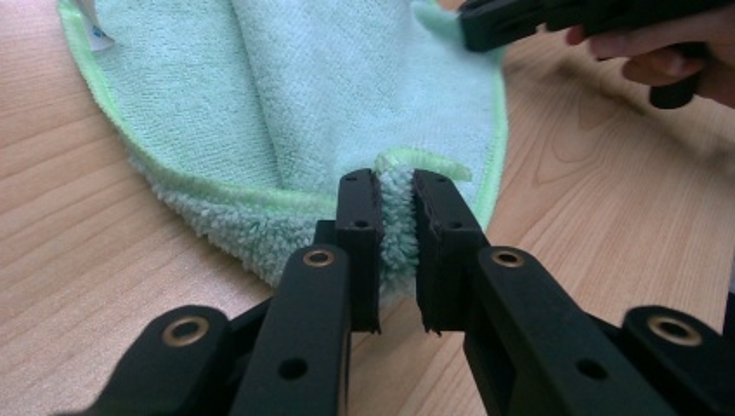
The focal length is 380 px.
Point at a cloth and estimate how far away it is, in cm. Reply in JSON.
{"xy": [286, 96], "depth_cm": 14.3}
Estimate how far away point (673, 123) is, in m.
0.26
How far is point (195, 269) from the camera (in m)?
0.11
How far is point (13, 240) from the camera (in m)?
0.10
